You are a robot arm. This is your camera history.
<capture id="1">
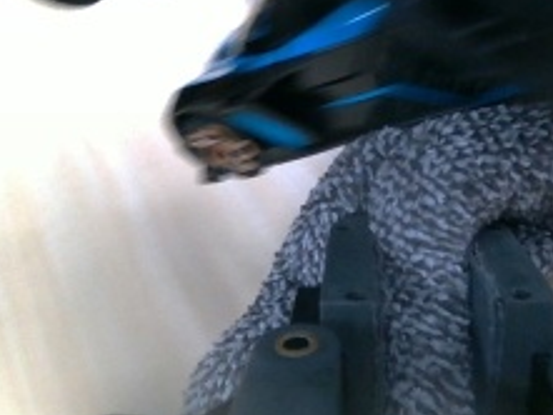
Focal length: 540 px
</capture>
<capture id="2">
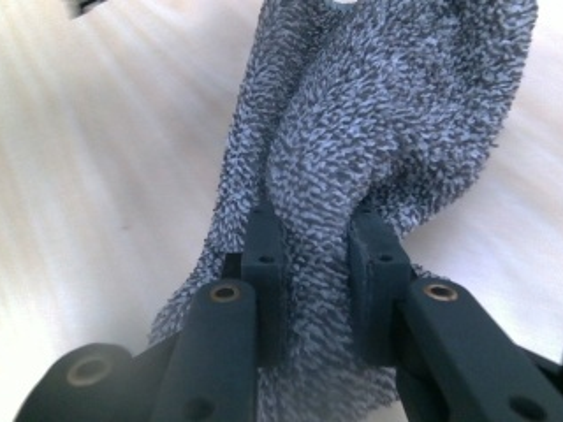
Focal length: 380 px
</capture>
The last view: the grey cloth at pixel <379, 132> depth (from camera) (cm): 9.2
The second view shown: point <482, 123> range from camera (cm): 9.6
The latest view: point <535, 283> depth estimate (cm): 13.0
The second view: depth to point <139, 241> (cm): 17.1
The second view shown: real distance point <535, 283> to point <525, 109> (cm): 7.3
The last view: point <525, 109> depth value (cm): 15.7
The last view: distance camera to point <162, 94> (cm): 20.7
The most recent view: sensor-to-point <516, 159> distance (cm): 14.9
